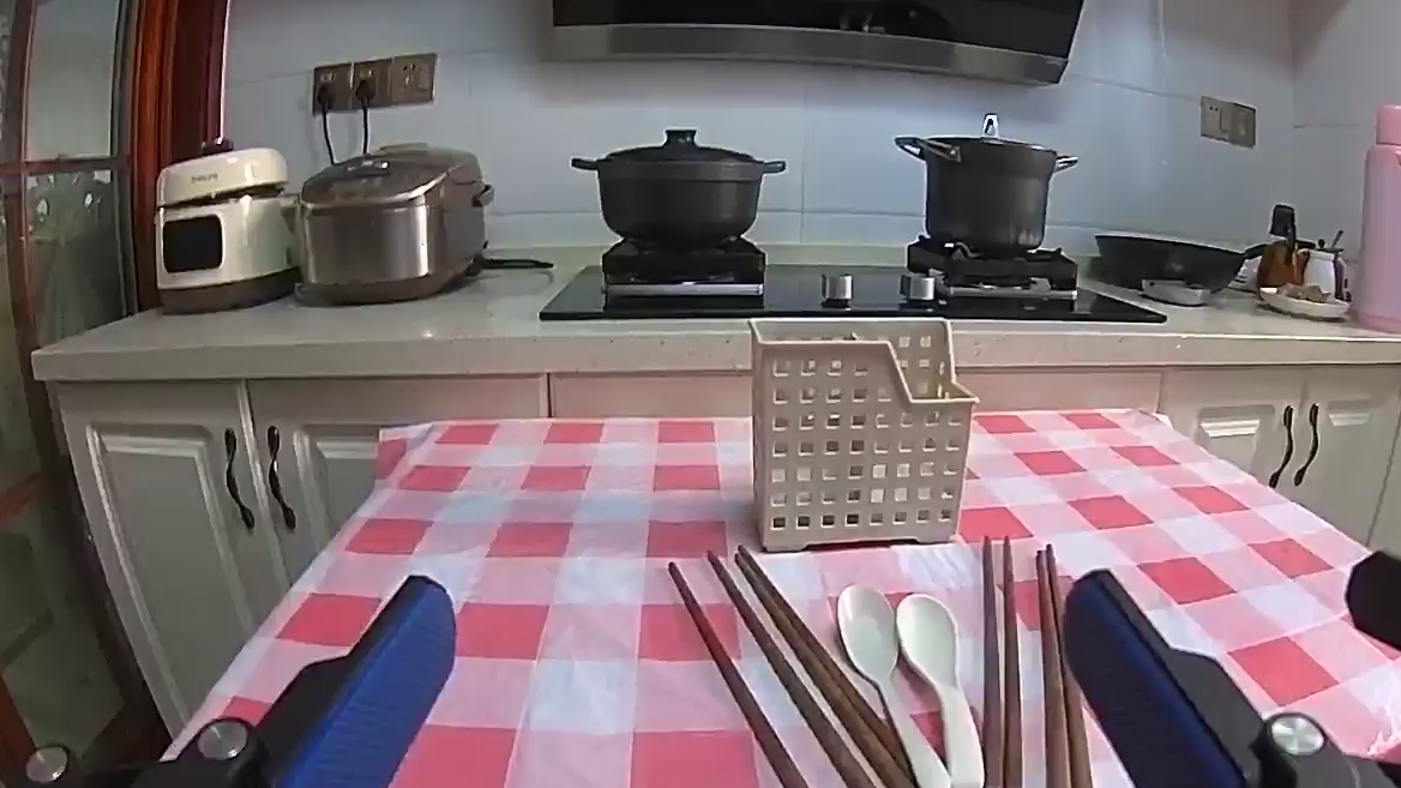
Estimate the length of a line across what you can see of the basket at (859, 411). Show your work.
Real size: about 14.5 cm
Edges: (753, 436), (968, 433)
Size in the image = sqrt((968 - 753)^2 + (436 - 433)^2) = 215 px
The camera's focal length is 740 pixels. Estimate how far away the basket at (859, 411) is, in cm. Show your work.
Depth = focal length * real size / size in the image = 740 * 14.5 / 215 = 49.9 cm
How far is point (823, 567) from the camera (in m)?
0.479
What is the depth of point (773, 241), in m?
1.338
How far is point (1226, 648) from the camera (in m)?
0.358
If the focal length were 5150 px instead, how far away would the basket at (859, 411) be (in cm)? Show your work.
Depth = focal length * real size / size in the image = 5150 * 14.5 / 215 = 347.3 cm
